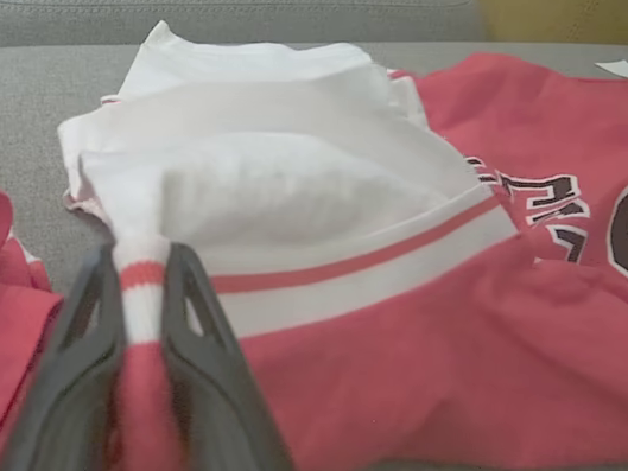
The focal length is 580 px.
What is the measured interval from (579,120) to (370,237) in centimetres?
19.6

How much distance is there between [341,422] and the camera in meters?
0.137

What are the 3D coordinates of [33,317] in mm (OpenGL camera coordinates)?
(-75, -23, -147)

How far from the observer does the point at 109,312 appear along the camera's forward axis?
8.2cm

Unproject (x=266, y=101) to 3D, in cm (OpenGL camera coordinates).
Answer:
(-1.4, 3.9, -17.2)

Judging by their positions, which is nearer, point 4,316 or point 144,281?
point 144,281

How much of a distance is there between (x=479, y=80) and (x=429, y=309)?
184 millimetres

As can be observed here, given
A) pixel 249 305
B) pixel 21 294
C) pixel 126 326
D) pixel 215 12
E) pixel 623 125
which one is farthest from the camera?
pixel 215 12

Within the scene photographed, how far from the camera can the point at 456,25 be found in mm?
648

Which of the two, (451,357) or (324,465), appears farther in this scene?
(451,357)

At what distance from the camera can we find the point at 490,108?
0.310m

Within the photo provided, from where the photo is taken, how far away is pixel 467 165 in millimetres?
192

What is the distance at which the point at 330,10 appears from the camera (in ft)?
1.845

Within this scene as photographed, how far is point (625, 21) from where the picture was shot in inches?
25.41

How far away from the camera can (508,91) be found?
315 millimetres

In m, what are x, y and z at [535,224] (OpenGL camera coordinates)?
(0.084, 0.005, -0.261)

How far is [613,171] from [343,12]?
34.8 centimetres

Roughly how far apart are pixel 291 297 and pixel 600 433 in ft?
0.340

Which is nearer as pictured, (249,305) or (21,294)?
(249,305)

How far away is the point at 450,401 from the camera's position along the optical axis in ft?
0.524

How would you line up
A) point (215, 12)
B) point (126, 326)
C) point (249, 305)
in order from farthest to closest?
point (215, 12) → point (249, 305) → point (126, 326)

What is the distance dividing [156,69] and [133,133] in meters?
0.158
